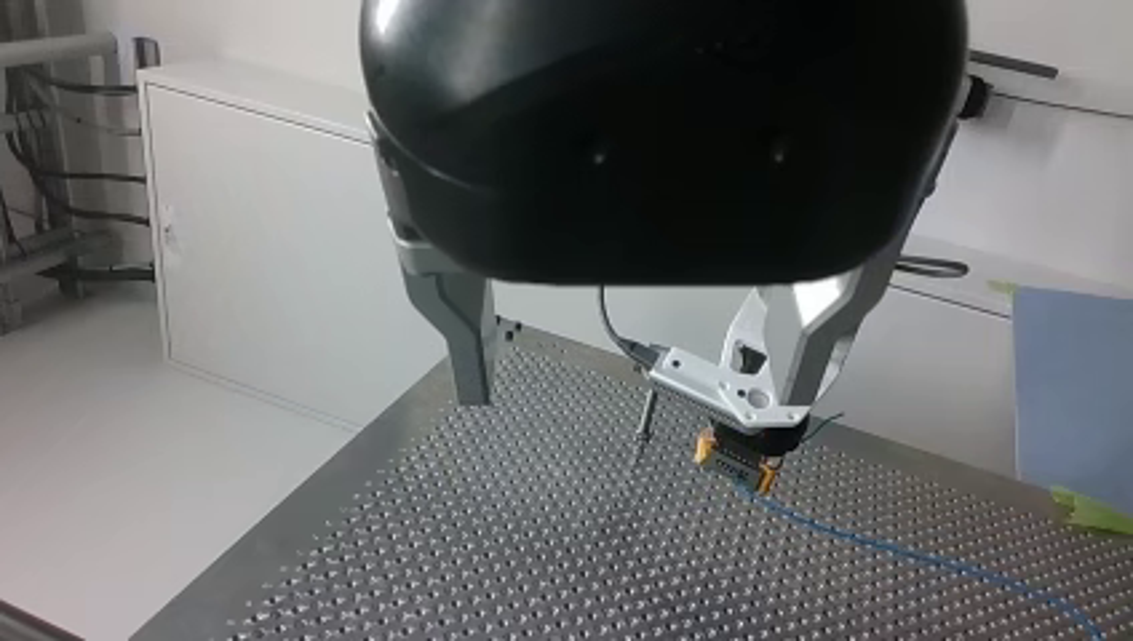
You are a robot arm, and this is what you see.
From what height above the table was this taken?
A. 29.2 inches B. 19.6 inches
B. 19.6 inches
